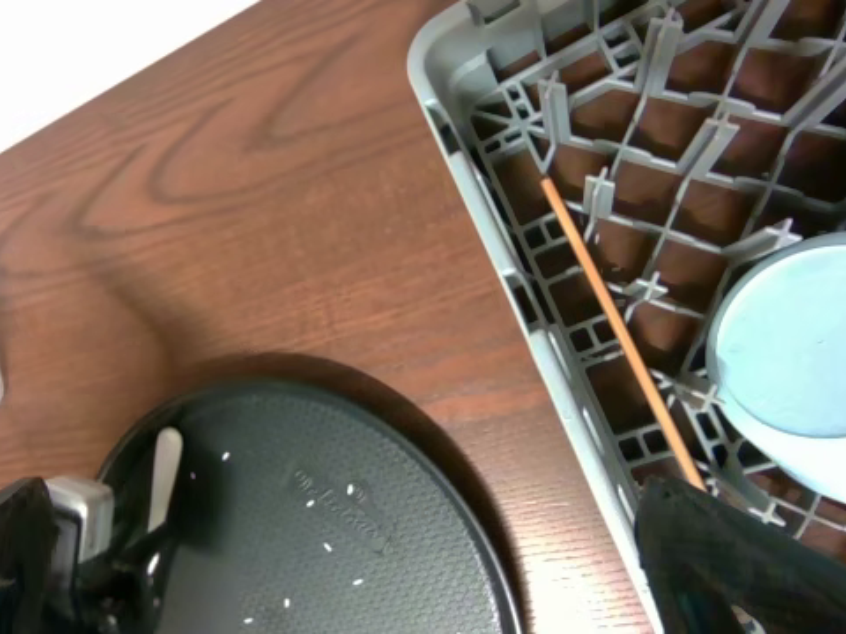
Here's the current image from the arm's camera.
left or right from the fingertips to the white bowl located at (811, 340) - right
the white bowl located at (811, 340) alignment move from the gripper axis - 7.4 inches right, 1.3 inches down
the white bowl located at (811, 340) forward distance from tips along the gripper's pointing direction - 5.3 inches
